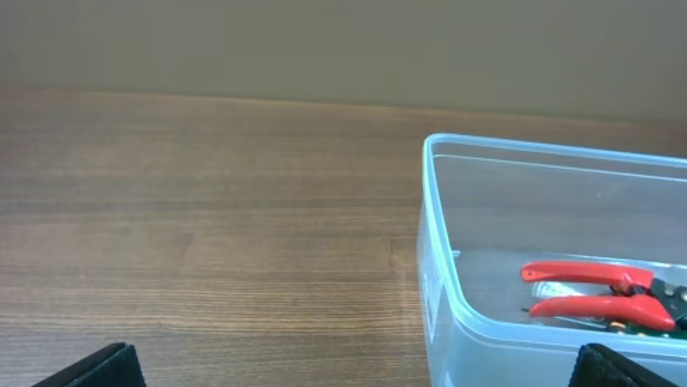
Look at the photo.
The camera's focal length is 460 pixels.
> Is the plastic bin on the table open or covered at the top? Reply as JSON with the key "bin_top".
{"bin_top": "open"}
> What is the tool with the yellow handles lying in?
The tool's handles are red, not yellow, and it is lying in a clear plastic bin.
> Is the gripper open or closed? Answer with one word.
Open
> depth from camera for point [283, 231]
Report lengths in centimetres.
39.1 centimetres
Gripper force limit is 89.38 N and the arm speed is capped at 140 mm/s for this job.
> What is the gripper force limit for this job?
89.38 N
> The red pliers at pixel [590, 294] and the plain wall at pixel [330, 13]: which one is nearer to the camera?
the red pliers
